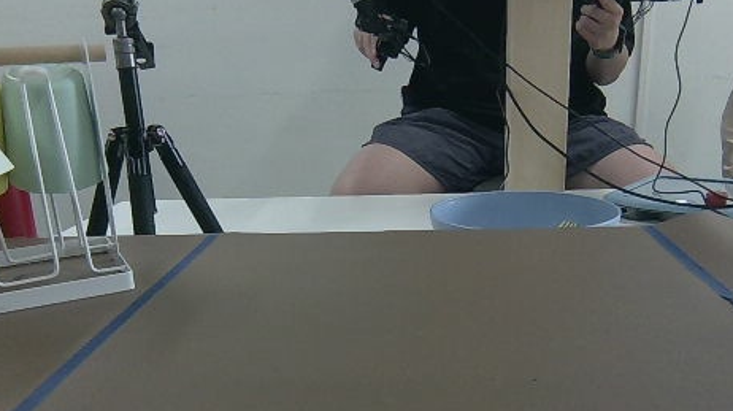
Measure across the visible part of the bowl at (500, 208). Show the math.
Real span ≈ 19.6 cm
Edges: (430, 210), (619, 210)
Span in pixels = 619 − 430 = 189 px
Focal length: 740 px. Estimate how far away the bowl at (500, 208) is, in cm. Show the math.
Distance from the camera = focal length × real span / span in pixels = 740 × 19.6 / 189 = 76.7 cm
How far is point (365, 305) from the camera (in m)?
0.502
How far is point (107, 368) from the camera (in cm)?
41.9
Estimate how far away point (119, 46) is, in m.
0.819
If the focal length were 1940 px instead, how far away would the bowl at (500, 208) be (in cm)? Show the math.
Distance from the camera = focal length × real span / span in pixels = 1940 × 19.6 / 189 = 201.2 cm
